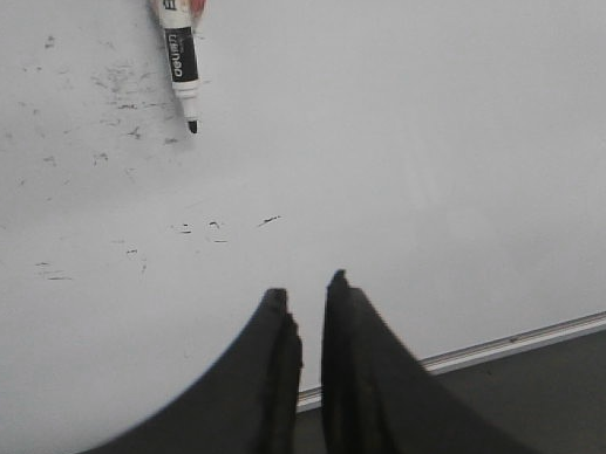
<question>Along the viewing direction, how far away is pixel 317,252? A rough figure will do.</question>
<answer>Roughly 0.39 m.</answer>
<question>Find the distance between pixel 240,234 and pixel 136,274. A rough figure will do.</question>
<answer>About 0.07 m.</answer>
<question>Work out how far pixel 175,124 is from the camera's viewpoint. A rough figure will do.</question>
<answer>About 0.34 m.</answer>
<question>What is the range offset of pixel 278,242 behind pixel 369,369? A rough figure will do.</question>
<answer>0.30 m farther.</answer>
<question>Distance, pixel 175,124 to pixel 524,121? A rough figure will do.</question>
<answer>Approximately 0.23 m.</answer>
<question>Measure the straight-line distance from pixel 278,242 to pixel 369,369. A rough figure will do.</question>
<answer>It's about 0.30 m.</answer>
